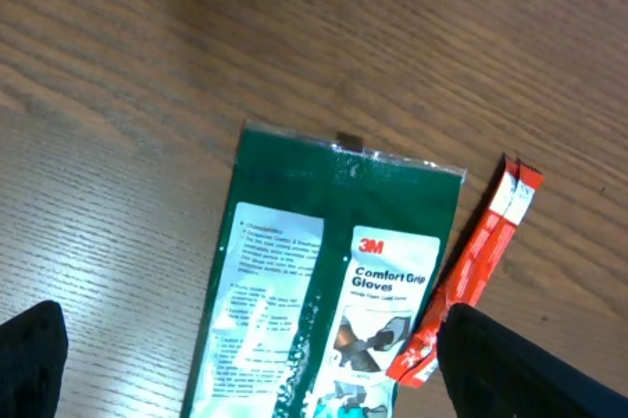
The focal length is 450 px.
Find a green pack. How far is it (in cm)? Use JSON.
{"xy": [339, 211], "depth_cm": 25.7}
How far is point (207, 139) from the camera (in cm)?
24.8
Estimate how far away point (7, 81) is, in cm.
22.8
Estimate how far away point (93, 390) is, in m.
0.263
